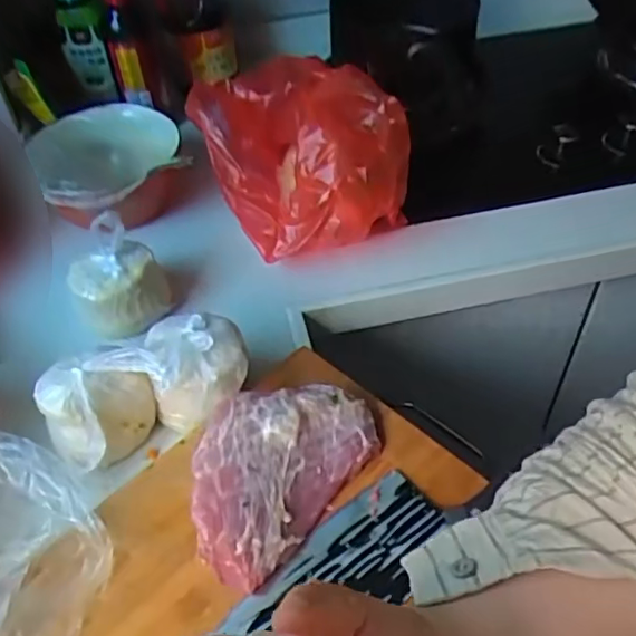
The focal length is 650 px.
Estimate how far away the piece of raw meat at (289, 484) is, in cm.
49.0
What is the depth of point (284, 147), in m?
0.655
